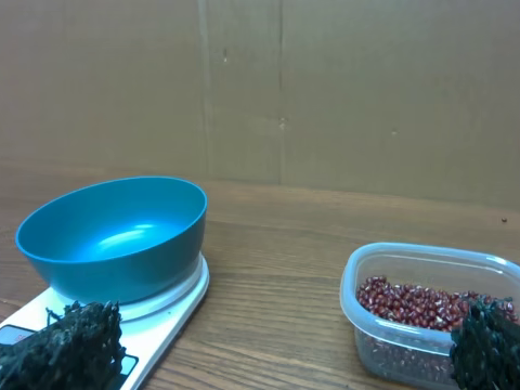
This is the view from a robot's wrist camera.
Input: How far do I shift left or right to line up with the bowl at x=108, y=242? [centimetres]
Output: 20.9 cm left or so.
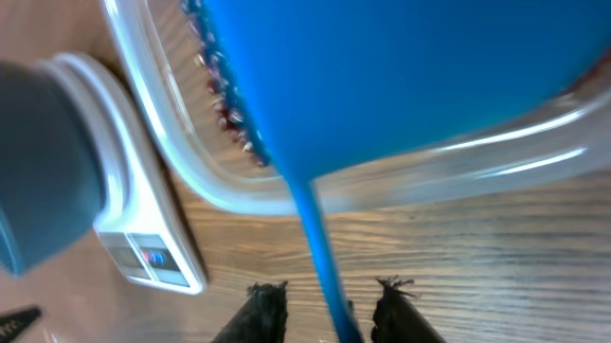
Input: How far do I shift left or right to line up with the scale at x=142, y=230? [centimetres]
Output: 16.8 cm left or so.
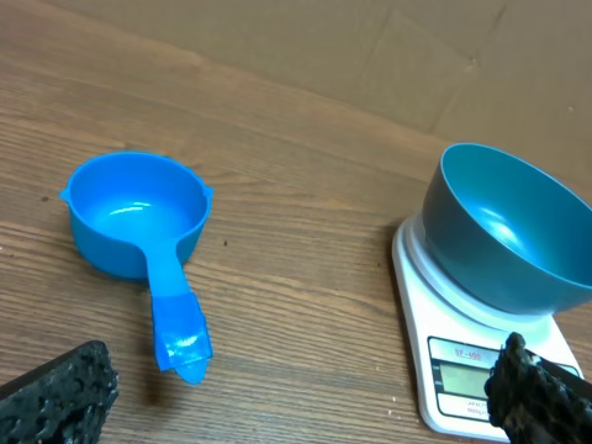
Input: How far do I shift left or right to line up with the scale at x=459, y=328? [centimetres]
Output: 11.5 cm right or so.
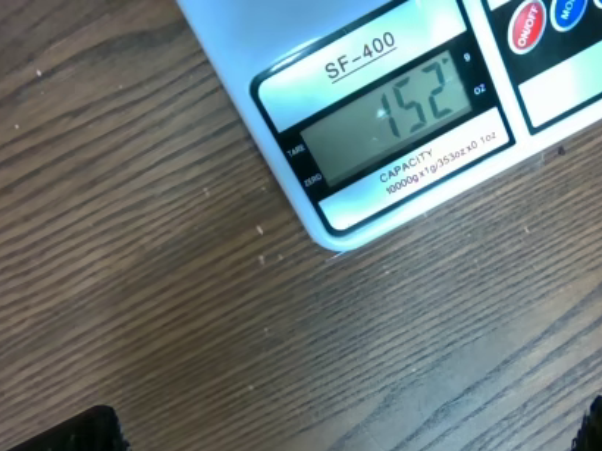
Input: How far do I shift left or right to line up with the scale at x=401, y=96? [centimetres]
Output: 1.4 cm right or so.
